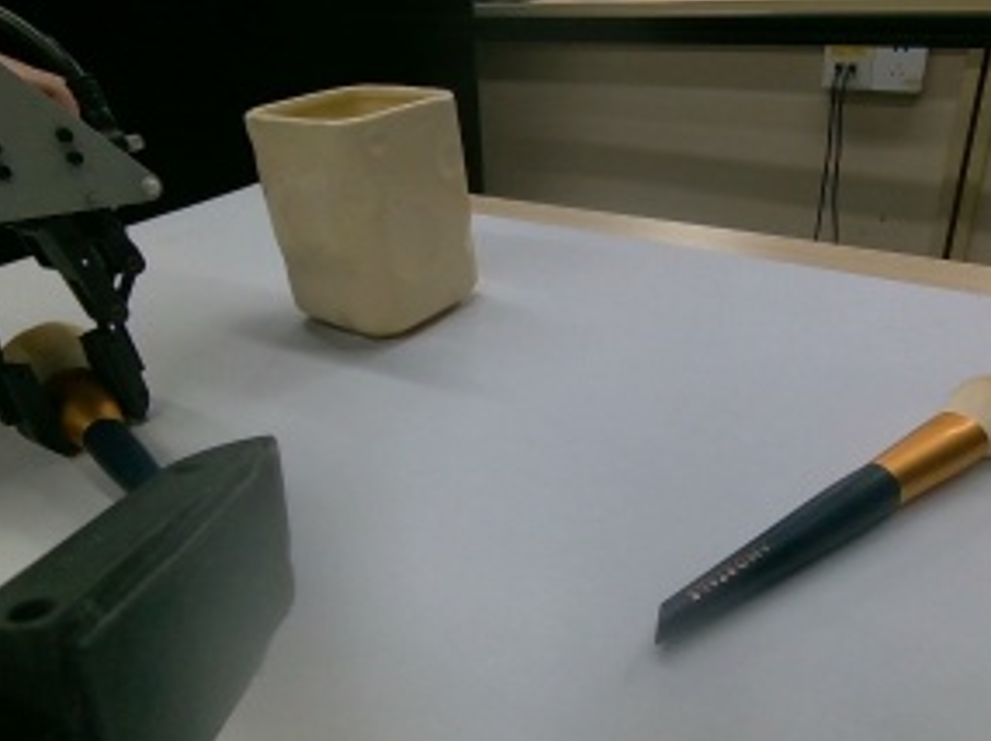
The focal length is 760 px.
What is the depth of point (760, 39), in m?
1.169
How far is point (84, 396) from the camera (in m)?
0.307
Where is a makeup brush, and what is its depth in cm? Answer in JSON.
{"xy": [46, 347], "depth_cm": 32.2}
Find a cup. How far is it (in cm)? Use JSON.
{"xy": [358, 143], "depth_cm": 33.0}
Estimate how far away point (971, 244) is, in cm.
139.2
